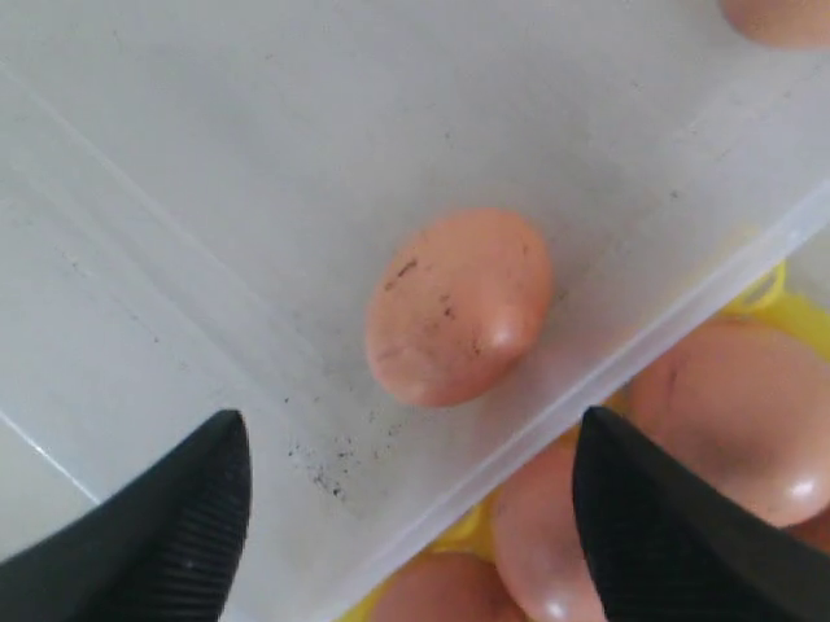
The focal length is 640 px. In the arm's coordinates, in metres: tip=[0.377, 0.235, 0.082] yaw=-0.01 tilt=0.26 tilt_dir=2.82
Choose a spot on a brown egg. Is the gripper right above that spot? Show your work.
Brown egg: at (462, 297)
Where the gripper would land: (441, 384)
Gap right in the image ~ 0.004 m
Gap up in the image ~ 0.021 m
Image right, in the arm's axes = (cos(yaw), sin(yaw)) = (cos(-0.01), sin(-0.01)) = (1.000, -0.010)
Image up, in the arm's axes = (-sin(yaw), cos(yaw)) = (0.010, 1.000)
Move = gap right * image right + gap up * image up = 0.004 * (1.000, -0.010) + 0.021 * (0.010, 1.000) = (0.004, 0.021) m
Goal = tip + move = (0.377, 0.235) + (0.004, 0.021) = (0.381, 0.256) m
Distance to move = sqrt(0.004**2 + 0.021**2) = 0.021 m
Lined up (within 0.02 m)? 0.021 >= 0.02, so no
